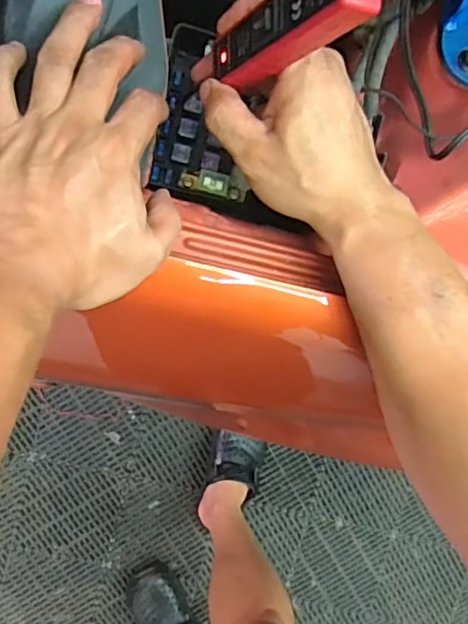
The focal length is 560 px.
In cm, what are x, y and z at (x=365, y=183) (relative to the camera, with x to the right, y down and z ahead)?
(7.9, -7.6, 35.5)

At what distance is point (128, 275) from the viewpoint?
32.3cm

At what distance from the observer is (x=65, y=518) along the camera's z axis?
44.33 inches

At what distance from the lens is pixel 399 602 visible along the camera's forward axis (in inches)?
48.16

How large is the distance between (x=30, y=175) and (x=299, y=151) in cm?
15.1

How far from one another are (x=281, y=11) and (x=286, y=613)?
742 mm

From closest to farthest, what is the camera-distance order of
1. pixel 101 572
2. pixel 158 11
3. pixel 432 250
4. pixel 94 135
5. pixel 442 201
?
1. pixel 94 135
2. pixel 432 250
3. pixel 158 11
4. pixel 442 201
5. pixel 101 572

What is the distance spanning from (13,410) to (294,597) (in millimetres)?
1168

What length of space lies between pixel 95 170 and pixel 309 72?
0.427 ft

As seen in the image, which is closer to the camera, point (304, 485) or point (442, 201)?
point (442, 201)

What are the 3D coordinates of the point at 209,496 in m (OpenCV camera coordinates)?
(-0.050, 0.372, 1.081)

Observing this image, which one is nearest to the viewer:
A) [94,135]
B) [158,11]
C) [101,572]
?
[94,135]

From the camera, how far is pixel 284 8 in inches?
11.37

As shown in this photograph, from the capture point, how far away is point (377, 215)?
1.147ft

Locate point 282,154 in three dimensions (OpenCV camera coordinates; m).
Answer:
(0.028, -0.089, 0.339)

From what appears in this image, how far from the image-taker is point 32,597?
3.706 feet

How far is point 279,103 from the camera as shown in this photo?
337 millimetres

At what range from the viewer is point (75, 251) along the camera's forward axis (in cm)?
29.9

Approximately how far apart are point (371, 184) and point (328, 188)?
28 millimetres

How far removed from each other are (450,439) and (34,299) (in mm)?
235

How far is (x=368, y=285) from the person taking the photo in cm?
34.5

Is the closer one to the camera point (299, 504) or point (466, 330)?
point (466, 330)

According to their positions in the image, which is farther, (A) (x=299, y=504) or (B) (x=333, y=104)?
(A) (x=299, y=504)
